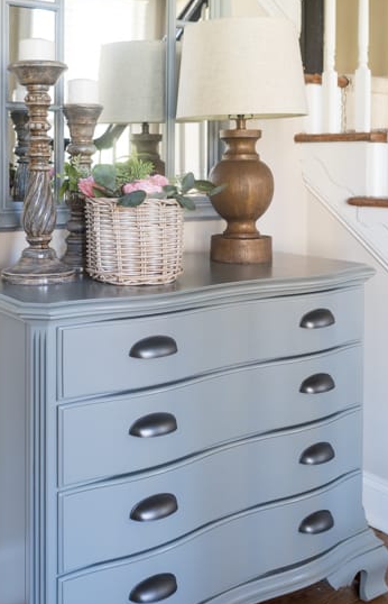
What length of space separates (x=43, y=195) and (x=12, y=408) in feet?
1.49

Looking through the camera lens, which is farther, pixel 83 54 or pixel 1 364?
pixel 83 54

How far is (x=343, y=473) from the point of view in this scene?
1.90m

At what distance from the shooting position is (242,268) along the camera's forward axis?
6.09 feet

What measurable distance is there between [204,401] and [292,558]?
1.62ft

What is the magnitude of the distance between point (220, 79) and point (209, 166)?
1.47 ft

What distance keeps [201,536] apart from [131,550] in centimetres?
18

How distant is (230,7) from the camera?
2.18 meters

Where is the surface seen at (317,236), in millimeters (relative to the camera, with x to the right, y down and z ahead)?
(401, -213, 2392)

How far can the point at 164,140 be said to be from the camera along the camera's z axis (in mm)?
2070

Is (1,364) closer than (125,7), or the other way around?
(1,364)

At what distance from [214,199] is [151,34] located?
0.49 meters

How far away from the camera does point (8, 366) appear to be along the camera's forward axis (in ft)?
4.89

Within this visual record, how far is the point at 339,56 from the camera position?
3.65 m

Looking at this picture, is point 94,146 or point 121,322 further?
point 94,146

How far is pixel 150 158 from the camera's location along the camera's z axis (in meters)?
2.03

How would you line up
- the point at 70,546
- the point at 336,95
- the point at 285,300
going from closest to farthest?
1. the point at 70,546
2. the point at 285,300
3. the point at 336,95

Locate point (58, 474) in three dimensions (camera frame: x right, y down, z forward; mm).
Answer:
(-250, 318, 1403)

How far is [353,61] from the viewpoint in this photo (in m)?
3.62

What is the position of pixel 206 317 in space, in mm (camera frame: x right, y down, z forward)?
(27, 31, 1569)

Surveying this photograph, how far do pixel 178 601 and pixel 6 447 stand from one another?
0.48 meters

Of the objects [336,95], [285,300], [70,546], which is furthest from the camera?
[336,95]

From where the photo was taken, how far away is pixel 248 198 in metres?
1.94
